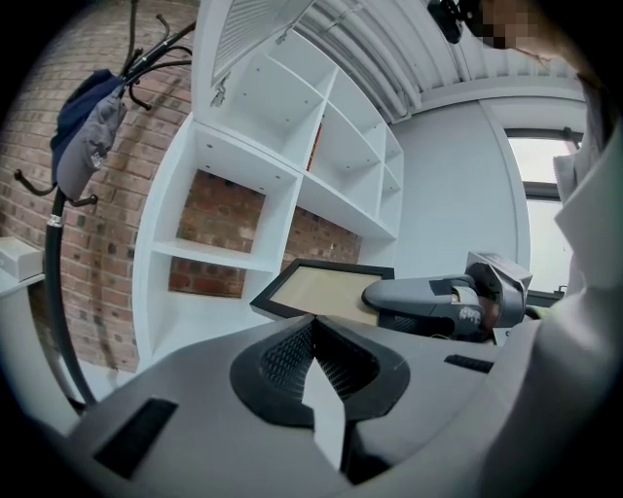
proximity winner pixel (209, 264) vs pixel (290, 352) - pixel (290, 352)
proximity winner pixel (368, 327) vs pixel (224, 291) - pixel (368, 327)
proximity winner pixel (251, 132) vs pixel (378, 279) - pixel (378, 279)
